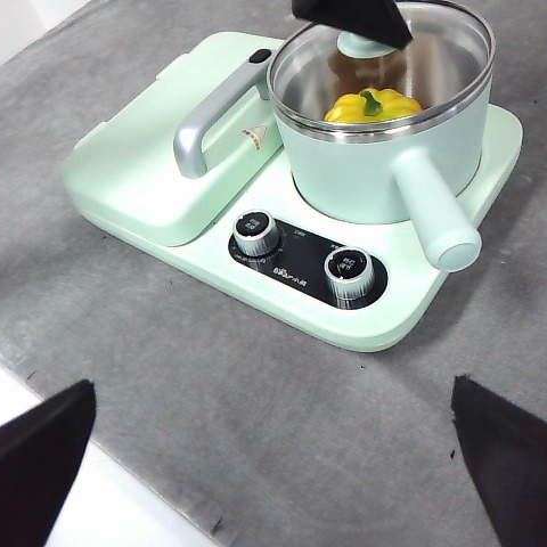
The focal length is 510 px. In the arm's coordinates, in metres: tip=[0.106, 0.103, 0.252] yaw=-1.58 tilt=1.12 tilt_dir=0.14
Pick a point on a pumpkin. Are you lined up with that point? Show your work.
Pumpkin: pixel (373, 106)
Spot straight below the gripper: below the picture
Gap right in the picture ≈ 0.043 m
Gap up in the picture ≈ 0.288 m
Picture right, in the arm's axes = (cos(yaw), sin(yaw)) = (cos(-1.58), sin(-1.58)) = (-0.009, -1.000)
Picture up, in the arm's axes = (-sin(yaw), cos(yaw)) = (1.000, -0.009)
Move = gap right · picture right + gap up · picture up = 0.043 · (-0.009, -1.000) + 0.288 · (1.000, -0.009) = (0.288, -0.046) m
Goal = tip + move = (0.106, 0.103) + (0.288, -0.046) = (0.394, 0.057) m
Distance to move = √(0.288² + (-0.046)²) = 0.292 m
Lined up (within 0.02 m)? 0.292 ≥ 0.02, so no
